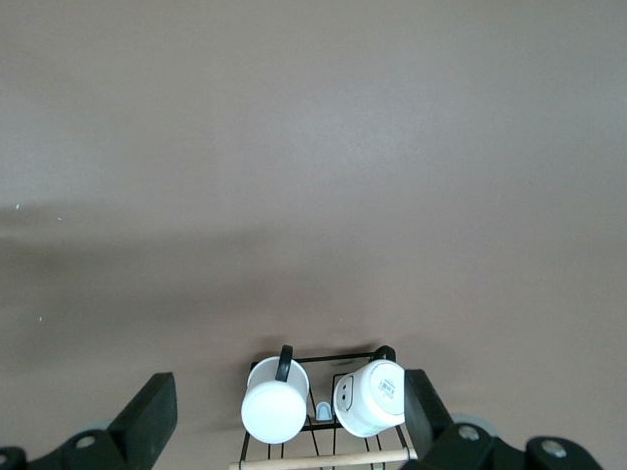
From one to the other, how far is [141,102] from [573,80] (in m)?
0.666

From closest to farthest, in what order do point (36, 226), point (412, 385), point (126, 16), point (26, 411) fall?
point (412, 385) → point (126, 16) → point (36, 226) → point (26, 411)

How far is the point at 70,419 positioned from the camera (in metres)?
0.656

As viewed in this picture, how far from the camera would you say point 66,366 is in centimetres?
64.3

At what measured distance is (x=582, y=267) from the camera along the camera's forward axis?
0.644 meters

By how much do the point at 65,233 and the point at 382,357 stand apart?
0.530 metres

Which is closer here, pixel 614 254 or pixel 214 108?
pixel 214 108

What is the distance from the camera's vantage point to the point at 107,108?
1.907ft

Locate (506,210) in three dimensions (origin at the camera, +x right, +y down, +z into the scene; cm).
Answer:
(31.5, -4.0, 62.5)

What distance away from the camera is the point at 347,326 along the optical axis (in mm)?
648

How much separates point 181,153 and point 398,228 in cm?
36.0

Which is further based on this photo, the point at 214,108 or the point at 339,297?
the point at 339,297

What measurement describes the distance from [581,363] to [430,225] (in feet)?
1.237

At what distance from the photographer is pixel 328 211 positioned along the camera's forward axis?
0.617 m

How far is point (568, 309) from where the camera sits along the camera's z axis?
0.656m

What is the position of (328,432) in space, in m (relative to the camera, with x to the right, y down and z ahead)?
(0.026, 0.340, 0.661)

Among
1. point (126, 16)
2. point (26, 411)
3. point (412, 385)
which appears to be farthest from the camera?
point (26, 411)

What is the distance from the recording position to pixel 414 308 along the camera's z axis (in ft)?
2.122

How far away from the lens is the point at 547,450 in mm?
93

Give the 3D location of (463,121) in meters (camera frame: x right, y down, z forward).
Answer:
(0.234, -0.177, 0.601)

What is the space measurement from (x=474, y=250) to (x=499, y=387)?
0.256 meters

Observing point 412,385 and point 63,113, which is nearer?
point 412,385

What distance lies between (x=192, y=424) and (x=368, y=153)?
0.547 meters
